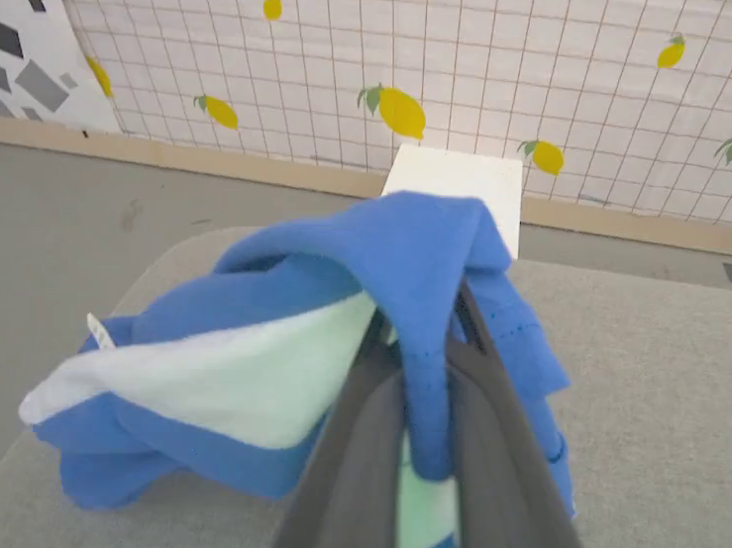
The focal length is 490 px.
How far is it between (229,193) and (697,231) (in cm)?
87.5

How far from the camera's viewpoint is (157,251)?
2.847 feet

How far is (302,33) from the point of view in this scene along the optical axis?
72.9 cm

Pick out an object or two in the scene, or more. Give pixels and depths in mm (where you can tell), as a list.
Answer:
- lemon-print grid screen (520,39): 653 mm
- white box (460,181)
- garment (251,375)

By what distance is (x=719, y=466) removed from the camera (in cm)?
24.0

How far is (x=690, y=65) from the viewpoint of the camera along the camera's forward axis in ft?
2.021

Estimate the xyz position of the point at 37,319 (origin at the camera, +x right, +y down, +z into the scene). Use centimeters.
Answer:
(-50.6, 6.8, 78.2)

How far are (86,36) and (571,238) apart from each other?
91.7 centimetres

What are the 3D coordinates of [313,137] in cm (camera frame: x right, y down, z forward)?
(-9.4, -24.9, 86.8)

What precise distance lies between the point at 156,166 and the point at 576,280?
0.925m

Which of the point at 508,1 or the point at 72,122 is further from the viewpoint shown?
the point at 72,122

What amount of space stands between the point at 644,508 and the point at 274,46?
765mm

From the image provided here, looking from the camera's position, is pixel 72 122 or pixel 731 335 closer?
pixel 731 335

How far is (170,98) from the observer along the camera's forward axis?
2.895 ft

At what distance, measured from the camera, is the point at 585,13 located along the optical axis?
606 mm

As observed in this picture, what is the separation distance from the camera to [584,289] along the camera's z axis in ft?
1.107

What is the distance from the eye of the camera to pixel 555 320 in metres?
0.314

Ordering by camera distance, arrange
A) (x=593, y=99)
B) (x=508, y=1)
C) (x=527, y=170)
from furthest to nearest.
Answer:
(x=527, y=170) > (x=593, y=99) > (x=508, y=1)
